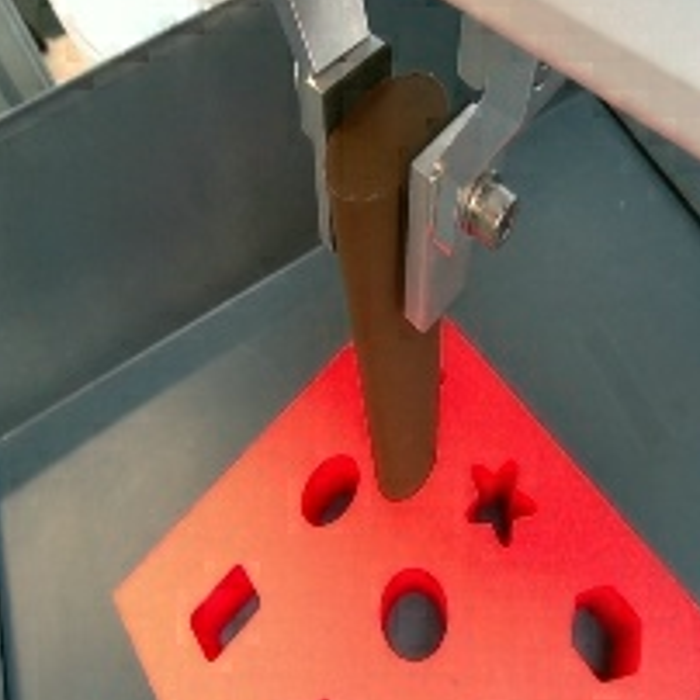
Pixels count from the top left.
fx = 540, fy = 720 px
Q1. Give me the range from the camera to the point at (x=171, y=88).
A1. Close to 0.336 m.

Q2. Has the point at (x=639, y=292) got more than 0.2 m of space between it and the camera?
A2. yep

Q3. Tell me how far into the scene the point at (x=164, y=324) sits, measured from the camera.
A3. The point at (x=164, y=324) sits about 0.413 m away.

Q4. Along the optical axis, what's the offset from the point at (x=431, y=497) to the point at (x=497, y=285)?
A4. By about 0.103 m.

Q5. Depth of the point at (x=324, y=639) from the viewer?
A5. About 0.276 m.

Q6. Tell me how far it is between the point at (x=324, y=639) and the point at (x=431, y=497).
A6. It's about 0.080 m.

